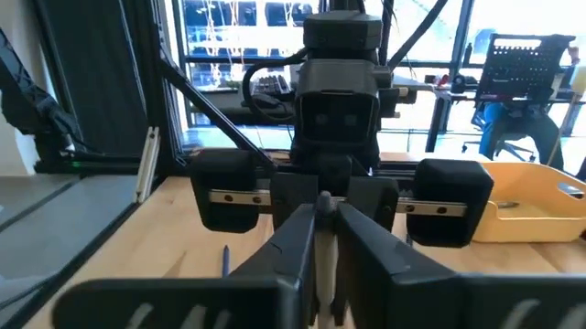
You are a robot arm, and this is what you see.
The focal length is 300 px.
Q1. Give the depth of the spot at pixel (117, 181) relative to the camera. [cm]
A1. 59.4 centimeters

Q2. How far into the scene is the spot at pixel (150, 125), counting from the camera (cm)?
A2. 57.4 centimeters

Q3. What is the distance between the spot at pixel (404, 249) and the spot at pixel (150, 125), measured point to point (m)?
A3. 0.601 meters

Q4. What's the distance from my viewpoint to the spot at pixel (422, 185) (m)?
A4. 0.181 meters

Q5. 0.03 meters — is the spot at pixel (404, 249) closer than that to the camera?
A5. no

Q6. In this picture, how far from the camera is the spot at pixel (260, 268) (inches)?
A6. 2.4 inches

